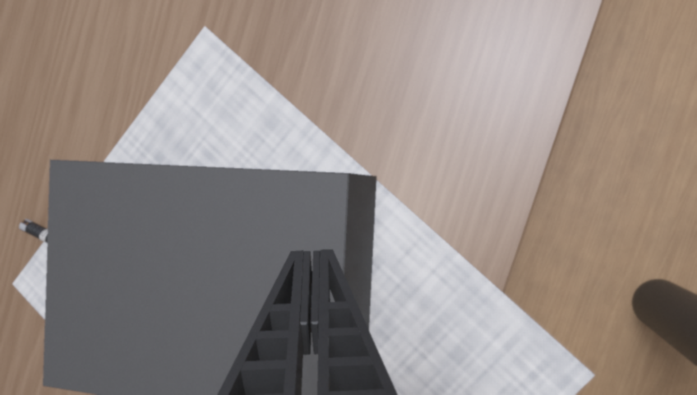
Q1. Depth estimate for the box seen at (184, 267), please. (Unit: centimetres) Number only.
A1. 32.3

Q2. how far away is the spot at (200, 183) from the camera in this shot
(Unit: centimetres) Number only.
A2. 32.0

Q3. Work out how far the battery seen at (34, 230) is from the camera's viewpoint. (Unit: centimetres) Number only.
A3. 44.1

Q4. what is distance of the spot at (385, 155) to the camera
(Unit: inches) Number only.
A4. 15.1

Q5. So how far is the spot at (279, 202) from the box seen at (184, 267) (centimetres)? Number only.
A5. 7.3

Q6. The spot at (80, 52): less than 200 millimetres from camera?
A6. No

